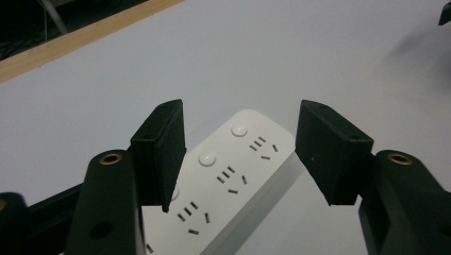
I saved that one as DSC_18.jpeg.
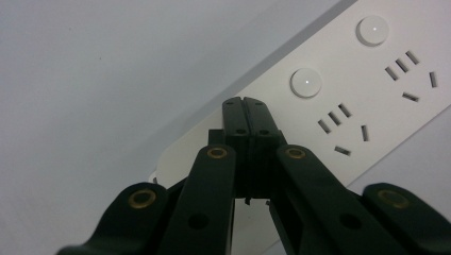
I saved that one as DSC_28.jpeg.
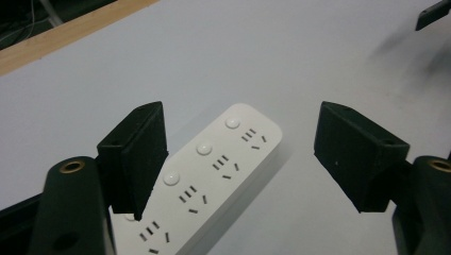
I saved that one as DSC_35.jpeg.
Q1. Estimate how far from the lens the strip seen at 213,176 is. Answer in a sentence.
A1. It's 213 mm away.

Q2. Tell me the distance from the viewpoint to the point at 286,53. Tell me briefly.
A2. 362 mm or so.

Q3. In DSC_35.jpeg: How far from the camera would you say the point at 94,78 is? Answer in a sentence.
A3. That's 331 mm.

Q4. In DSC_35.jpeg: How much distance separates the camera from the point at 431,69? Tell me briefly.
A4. Roughly 339 mm.

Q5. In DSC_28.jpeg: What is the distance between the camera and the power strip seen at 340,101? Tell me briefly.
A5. 111 mm from the camera.

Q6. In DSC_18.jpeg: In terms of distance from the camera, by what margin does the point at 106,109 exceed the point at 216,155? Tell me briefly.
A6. Looks like 84 mm.

